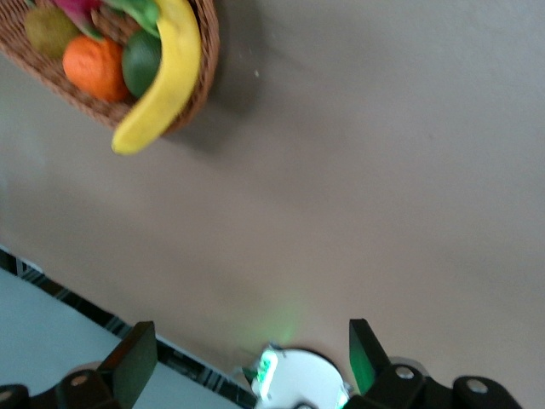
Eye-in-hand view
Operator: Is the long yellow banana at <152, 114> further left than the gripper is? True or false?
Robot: True
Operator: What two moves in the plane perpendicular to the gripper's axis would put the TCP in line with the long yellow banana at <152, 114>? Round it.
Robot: Left 0.11 meters / up 0.13 meters
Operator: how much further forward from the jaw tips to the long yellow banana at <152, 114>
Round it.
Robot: 0.20 meters
